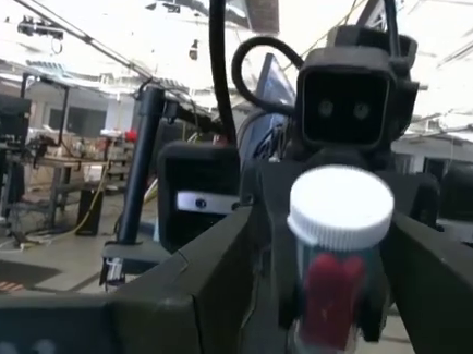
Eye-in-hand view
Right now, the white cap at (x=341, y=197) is 2 cm from the gripper tips.
